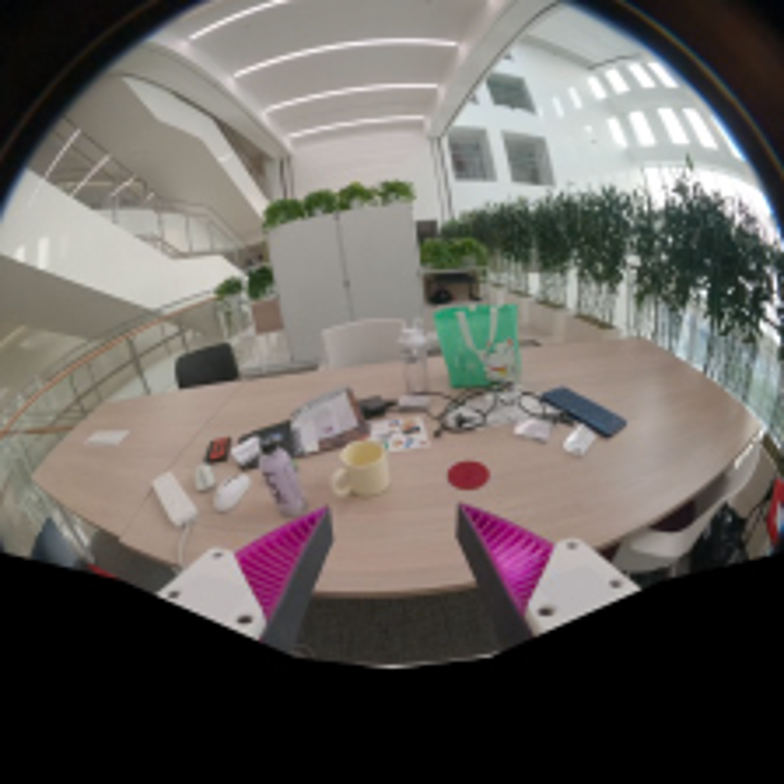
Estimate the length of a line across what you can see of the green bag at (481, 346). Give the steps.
Actual span ≈ 24.1 cm
Edges: (442, 346), (516, 346)
Span in pixels = 516 − 442 = 74 px
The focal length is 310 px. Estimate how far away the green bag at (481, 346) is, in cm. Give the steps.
Depth = focal length × actual span / span in pixels = 310 × 24.1 / 74 = 101.0 cm
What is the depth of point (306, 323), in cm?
321.4
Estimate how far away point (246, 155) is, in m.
5.41
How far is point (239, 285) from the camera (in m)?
3.06
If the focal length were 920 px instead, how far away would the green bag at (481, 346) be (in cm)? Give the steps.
Depth = focal length × actual span / span in pixels = 920 × 24.1 / 74 = 299.6 cm
